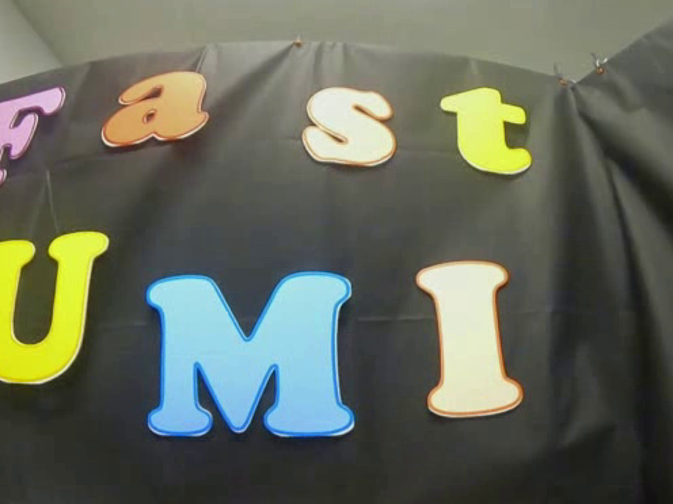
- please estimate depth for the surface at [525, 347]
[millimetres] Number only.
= 690
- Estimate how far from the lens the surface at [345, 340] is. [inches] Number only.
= 27.1
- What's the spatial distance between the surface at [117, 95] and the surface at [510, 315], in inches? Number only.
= 37.2
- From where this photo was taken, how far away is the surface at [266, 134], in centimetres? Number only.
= 82.6
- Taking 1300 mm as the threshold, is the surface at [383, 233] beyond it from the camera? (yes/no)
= No.
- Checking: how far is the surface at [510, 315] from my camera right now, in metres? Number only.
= 0.715
